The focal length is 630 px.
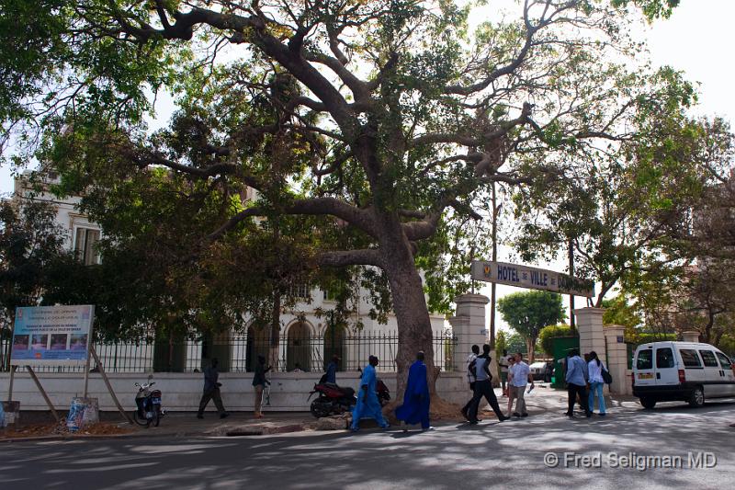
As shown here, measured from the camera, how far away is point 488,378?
45.8 feet

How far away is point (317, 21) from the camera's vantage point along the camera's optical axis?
15391mm

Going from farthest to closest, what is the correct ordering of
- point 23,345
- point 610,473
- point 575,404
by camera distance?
point 575,404
point 23,345
point 610,473

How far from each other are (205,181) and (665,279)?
62.4ft

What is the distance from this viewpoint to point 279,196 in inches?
622

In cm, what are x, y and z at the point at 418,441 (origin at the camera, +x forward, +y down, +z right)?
(1045, 324, 84)

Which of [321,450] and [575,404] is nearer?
[321,450]

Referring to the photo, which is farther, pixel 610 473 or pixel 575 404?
pixel 575 404

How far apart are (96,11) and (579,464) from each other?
13.8m

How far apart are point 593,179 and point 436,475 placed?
12413 mm

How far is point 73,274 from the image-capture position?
17812mm

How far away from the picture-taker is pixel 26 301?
60.5ft

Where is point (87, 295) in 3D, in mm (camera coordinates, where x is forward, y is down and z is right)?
(18016, 1434, -7939)

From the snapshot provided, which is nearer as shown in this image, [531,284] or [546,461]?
[546,461]

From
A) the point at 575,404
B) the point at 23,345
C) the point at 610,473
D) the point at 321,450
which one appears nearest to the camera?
the point at 610,473

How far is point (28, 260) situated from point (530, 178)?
14.5 meters

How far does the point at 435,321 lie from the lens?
4094cm

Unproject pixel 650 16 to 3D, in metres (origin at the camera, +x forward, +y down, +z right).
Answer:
(14.97, -5.39, 6.68)

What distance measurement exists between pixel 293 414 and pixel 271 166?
702cm

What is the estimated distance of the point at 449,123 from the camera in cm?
1526

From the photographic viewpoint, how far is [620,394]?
76.0 feet

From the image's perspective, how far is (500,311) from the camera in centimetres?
7956

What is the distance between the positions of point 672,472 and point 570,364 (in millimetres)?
8179
